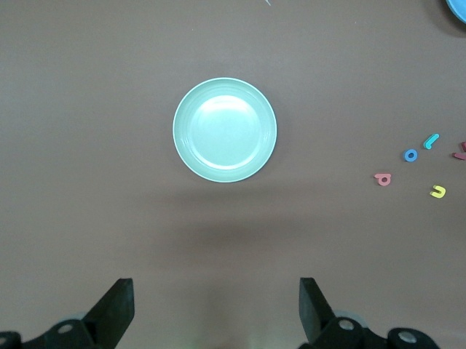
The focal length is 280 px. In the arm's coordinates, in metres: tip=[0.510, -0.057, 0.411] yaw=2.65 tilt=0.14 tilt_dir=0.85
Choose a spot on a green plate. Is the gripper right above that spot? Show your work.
Green plate: at (223, 123)
Spot straight below the gripper: (236, 163)
Offset right in the picture ~ -0.023 m
Offset up in the picture ~ 0.081 m
Picture right, in the arm's axes = (cos(yaw), sin(yaw)) = (cos(2.65), sin(2.65)) = (-0.882, 0.472)
Picture up, in the arm's axes = (-sin(yaw), cos(yaw)) = (-0.472, -0.882)
Move = offset right * picture right + offset up * picture up = -0.023 * (-0.882, 0.472) + 0.081 * (-0.472, -0.882) = (-0.018, -0.082) m
New position = tip + move = (0.510, -0.057) + (-0.018, -0.082) = (0.492, -0.139) m
Distance to move = sqrt((-0.018)**2 + (-0.082)**2) = 0.084 m
Lined up (within 0.02 m)? 0.084 >= 0.02, so no
